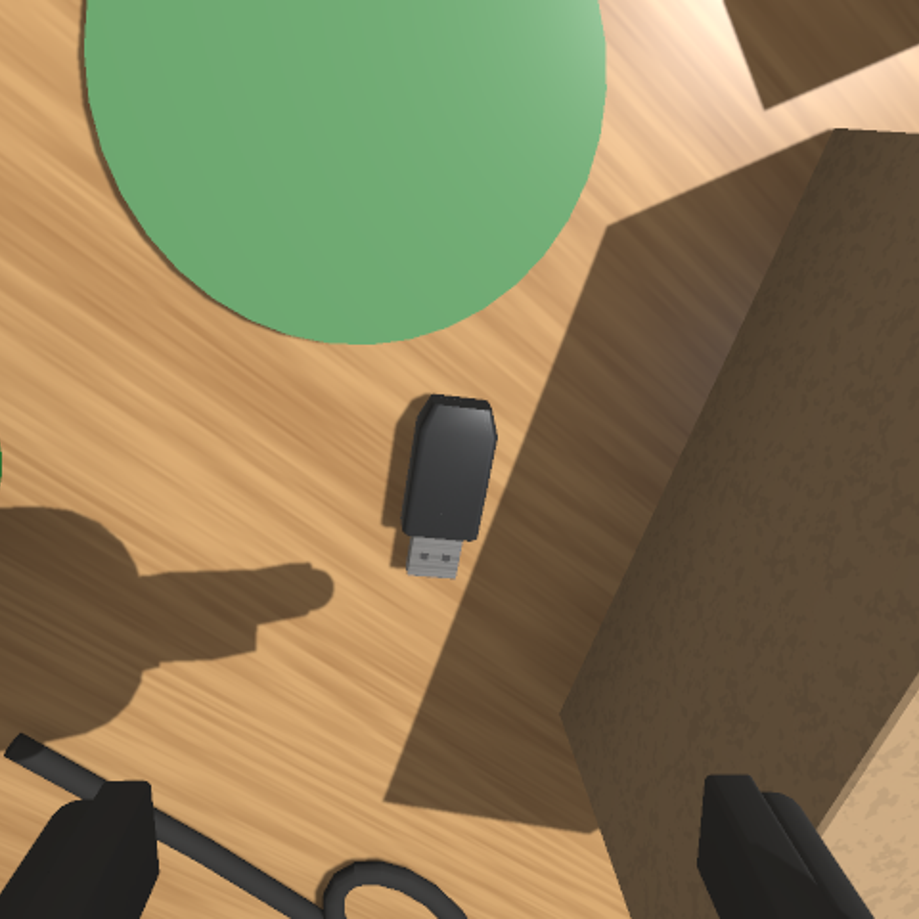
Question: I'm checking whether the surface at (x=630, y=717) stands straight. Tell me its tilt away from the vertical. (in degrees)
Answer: 0°

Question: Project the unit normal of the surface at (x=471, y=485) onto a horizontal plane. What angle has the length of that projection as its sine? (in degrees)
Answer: 0°

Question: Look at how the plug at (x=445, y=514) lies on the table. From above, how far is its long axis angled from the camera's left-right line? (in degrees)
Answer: 80°

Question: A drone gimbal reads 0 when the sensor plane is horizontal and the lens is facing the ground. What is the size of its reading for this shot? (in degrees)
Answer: 25°

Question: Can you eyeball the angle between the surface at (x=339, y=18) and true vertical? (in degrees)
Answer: 90°

